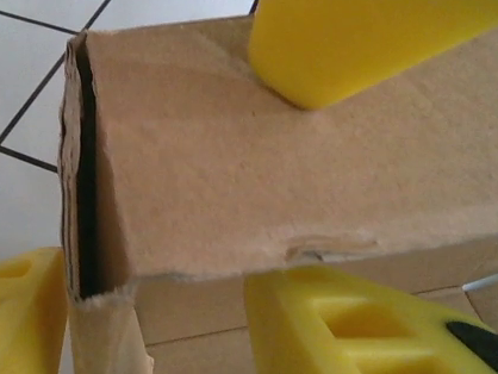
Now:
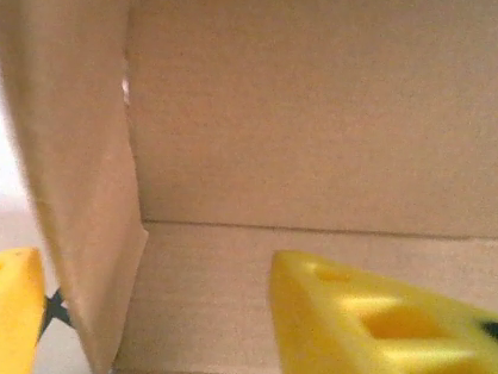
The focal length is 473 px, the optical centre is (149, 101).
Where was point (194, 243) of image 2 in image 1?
[190, 358]
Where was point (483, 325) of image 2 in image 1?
on the gripper
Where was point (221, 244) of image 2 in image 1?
[213, 356]
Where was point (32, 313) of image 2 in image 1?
on the gripper
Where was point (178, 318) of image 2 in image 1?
out of view
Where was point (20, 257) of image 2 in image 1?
on the gripper
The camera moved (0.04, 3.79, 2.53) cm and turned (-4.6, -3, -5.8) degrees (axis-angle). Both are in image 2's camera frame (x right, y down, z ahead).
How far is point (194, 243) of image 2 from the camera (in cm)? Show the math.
In image 1: (190, 358)
Lens distortion: small
Corrected for the turn = (190, 358) rotated by (4.6, 3, 5.8) degrees = (189, 316)
Shift in y = 316 − 243 = 73 px
Pixels from centre = 316 − 101 = 215 px
Depth = (focal length × move down − pixels from centre × move ahead) ÷ shift = (473 × 3.79 − 215 × 2.53) ÷ 73 = (1792.67 − 543.95) ÷ 73 = 1248.72 ÷ 73 = 17.1 cm
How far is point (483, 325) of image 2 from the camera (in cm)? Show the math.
In image 1: it moves with the camera, so can't triangulate
Depth ≈ 6.3 cm
